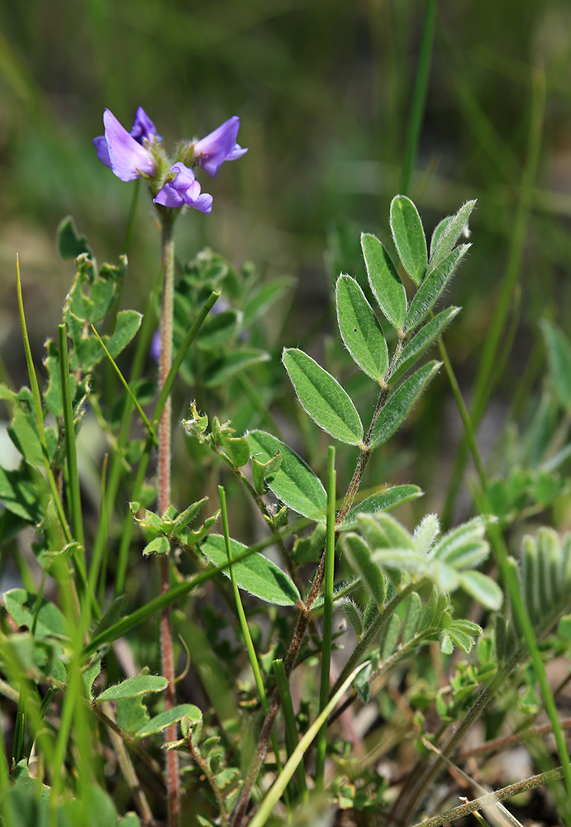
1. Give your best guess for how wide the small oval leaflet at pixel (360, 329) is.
Something like 0.5 cm.
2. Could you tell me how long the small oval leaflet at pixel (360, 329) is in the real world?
1.5 cm, roughly.
